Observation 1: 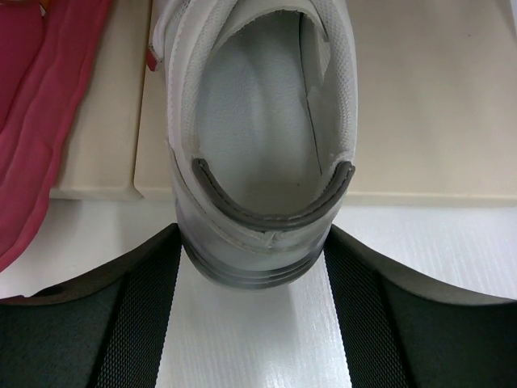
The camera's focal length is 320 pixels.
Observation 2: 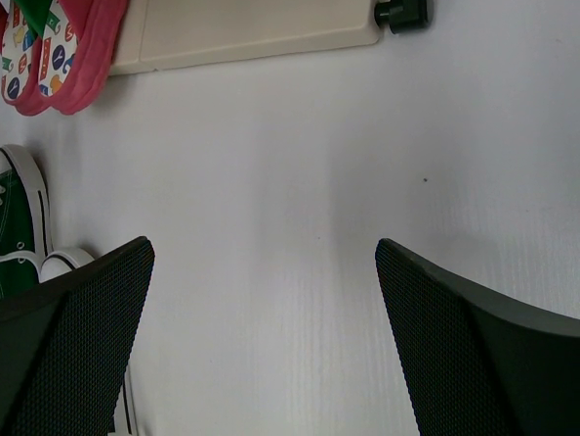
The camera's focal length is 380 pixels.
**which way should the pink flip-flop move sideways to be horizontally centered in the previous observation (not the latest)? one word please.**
right

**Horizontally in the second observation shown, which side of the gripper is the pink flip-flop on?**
left

